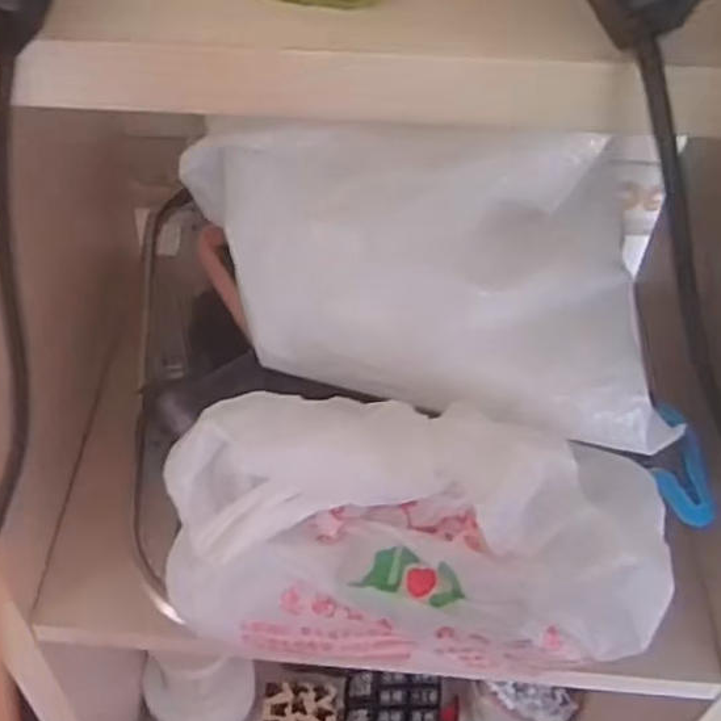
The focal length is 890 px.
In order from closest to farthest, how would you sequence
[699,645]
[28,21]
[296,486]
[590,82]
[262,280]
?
[28,21], [590,82], [296,486], [262,280], [699,645]

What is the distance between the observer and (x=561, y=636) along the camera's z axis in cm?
33.3

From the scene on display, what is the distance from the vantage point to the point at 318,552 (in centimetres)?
34.1

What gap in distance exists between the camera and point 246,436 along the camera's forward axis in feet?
1.069

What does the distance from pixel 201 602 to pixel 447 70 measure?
0.220 meters

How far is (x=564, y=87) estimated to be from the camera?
0.228 metres

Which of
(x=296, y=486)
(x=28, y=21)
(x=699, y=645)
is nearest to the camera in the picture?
(x=28, y=21)

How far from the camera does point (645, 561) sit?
0.335 metres

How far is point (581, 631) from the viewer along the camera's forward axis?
0.331 metres

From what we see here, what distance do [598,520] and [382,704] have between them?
1.480 ft

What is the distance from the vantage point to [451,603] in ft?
1.082

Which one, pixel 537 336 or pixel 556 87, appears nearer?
pixel 556 87

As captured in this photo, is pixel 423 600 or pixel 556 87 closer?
pixel 556 87

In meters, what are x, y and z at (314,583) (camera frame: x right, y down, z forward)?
(-0.018, 0.086, 0.338)

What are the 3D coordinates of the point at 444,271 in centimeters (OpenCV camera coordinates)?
(2.9, -3.1, 32.1)

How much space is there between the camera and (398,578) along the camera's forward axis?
1.100ft

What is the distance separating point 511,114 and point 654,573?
0.188 m

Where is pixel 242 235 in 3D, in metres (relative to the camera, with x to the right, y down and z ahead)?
(-0.048, -0.050, 0.359)

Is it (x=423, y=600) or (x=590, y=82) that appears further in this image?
(x=423, y=600)

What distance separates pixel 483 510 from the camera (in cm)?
30.9

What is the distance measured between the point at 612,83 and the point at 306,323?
0.159 metres

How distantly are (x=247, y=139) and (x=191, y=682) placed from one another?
454mm
